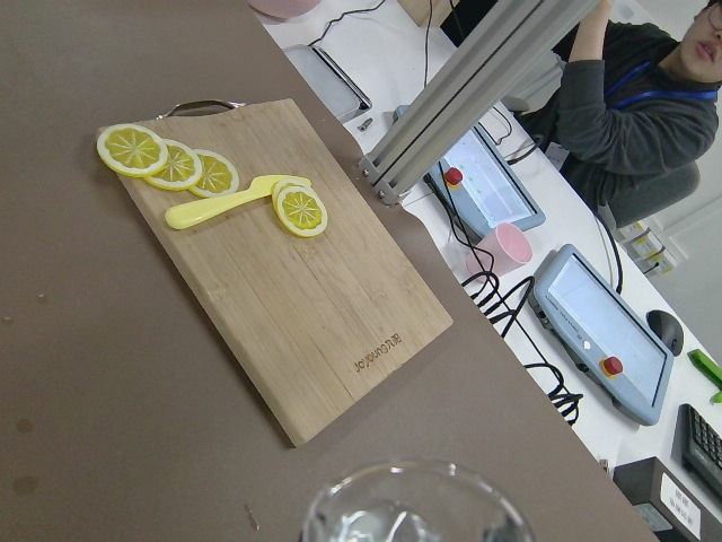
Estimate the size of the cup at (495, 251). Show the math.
Actual size ≈ 10.2 cm
Edge pixels: (467, 266), (526, 237)
Size in the image = sqrt((526 - 467)^2 + (266 - 237)^2) = 66 px
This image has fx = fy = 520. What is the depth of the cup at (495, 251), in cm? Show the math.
Depth = focal length * actual size / size in the image = 520 * 10.2 / 66 = 80.4 cm
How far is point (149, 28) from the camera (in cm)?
58.5
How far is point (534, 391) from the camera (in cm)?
61.8
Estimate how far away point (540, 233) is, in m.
1.02
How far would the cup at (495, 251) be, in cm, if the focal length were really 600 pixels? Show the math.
Depth = focal length * actual size / size in the image = 600 * 10.2 / 66 = 92.7 cm
